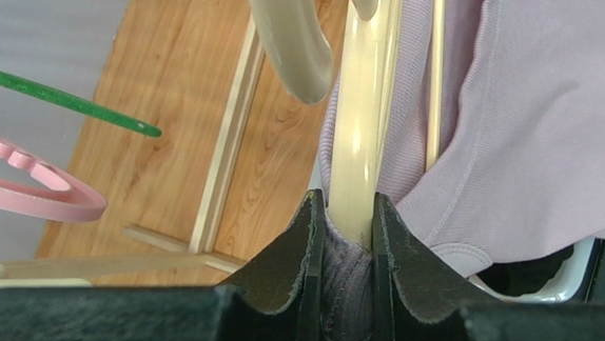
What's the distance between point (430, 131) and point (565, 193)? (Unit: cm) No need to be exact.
About 16 cm.
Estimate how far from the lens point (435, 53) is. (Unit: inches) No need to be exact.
It's roughly 8 in from the lens.
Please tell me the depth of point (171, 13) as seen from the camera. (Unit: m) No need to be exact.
The depth is 0.72 m.
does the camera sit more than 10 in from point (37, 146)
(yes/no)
yes
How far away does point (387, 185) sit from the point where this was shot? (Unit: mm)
Maybe 177 mm.
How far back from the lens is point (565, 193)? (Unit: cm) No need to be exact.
Roughly 29 cm.
